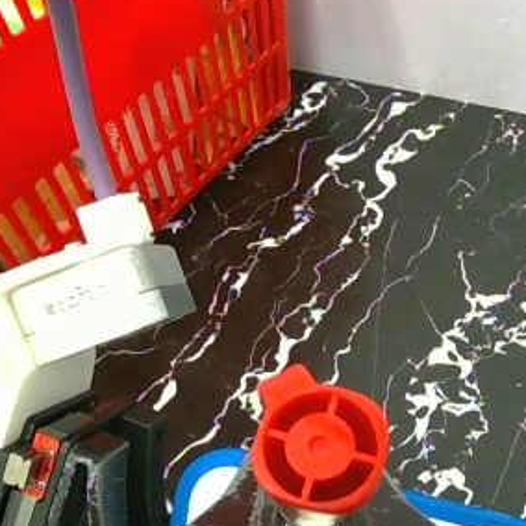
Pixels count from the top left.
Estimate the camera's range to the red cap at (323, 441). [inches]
~3.8 in.
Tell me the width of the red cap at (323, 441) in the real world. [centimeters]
~1.8 cm.
